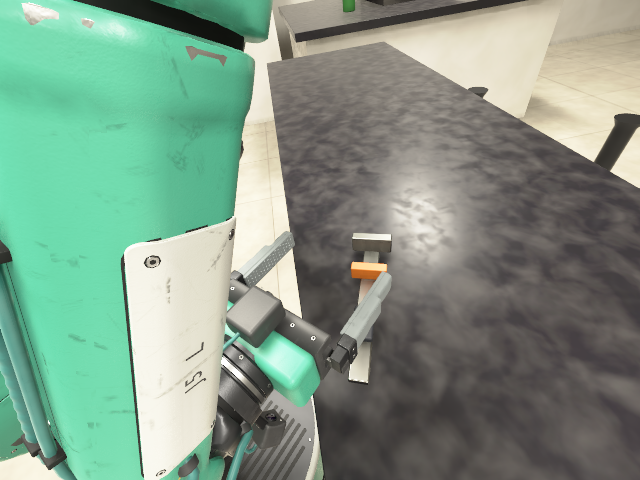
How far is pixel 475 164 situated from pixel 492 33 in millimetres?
2169

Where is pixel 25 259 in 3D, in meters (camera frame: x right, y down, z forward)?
(-0.077, 0.005, 0.077)

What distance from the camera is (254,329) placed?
213 mm

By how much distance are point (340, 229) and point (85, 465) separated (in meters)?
0.439

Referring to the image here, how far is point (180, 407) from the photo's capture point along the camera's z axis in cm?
12.5

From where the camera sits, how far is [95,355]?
9.6cm

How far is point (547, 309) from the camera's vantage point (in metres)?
0.371

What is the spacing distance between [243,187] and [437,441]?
2.248m

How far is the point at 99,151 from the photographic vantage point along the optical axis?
0.068 meters

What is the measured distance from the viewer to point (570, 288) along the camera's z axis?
0.388 meters

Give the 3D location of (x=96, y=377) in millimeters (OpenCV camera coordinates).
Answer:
(-75, 46, 100)

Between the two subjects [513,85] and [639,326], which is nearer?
[639,326]

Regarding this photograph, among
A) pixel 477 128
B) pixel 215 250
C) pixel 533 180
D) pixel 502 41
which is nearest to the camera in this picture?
pixel 215 250

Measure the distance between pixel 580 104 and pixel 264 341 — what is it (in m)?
3.585

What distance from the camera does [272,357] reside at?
0.713ft

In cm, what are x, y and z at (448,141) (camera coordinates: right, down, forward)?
(30.2, -23.2, 70.0)

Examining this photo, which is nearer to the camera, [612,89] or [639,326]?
[639,326]

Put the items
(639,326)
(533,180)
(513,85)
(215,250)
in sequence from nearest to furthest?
(215,250), (639,326), (533,180), (513,85)

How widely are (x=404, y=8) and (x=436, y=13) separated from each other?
237mm

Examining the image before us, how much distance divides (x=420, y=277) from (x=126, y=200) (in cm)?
41.0

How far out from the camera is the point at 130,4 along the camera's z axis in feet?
0.198

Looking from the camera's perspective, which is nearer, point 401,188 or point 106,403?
point 106,403

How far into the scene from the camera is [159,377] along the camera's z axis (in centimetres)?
10.7
